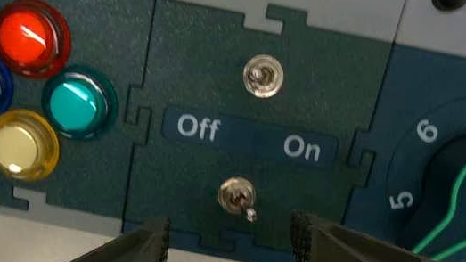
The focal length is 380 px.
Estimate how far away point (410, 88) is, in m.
0.15
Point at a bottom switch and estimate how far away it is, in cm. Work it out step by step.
Location: (237, 198)
Opposite edges: (237, 176), (237, 215)
Size in the image = 215 - 176 = 39 px
Actual size ~ 1.8 cm
Distance = focal length * actual size / size in the image = 380 * 1.8 / 39 = 17.5 cm
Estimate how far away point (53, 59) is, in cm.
15.8
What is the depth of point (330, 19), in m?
0.15
